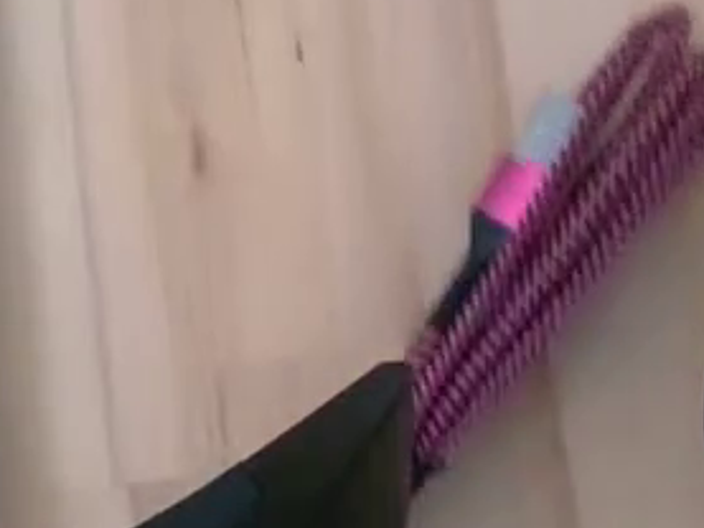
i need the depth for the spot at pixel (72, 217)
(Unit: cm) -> The spot at pixel (72, 217) is at a depth of 17.9 cm.
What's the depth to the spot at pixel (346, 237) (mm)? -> In this image, the depth of the spot at pixel (346, 237) is roughly 151 mm.
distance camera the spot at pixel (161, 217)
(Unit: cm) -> From the lens, the spot at pixel (161, 217) is about 16.9 cm away.
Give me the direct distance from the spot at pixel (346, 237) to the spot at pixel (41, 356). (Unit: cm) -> The spot at pixel (41, 356) lies at a distance from the spot at pixel (346, 237) of about 7.2 cm.
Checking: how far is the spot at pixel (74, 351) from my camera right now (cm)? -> The camera is separated from the spot at pixel (74, 351) by 17.7 cm.
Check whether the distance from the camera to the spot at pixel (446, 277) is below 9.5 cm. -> nope
